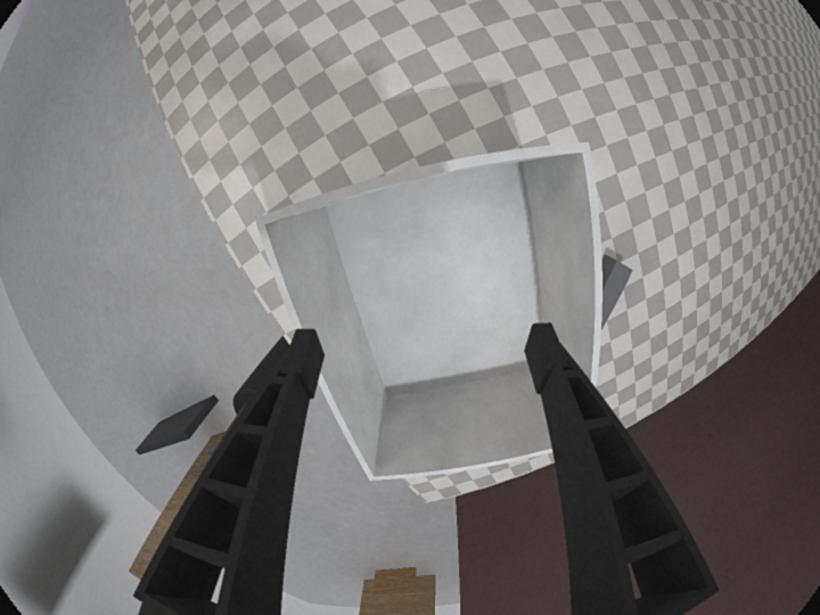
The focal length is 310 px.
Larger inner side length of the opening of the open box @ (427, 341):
22 cm
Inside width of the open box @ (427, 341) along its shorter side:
19 cm
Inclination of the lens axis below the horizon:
67°
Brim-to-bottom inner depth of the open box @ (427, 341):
12 cm
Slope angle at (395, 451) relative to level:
90°
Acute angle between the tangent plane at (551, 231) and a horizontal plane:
90°
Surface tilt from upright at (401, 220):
90°
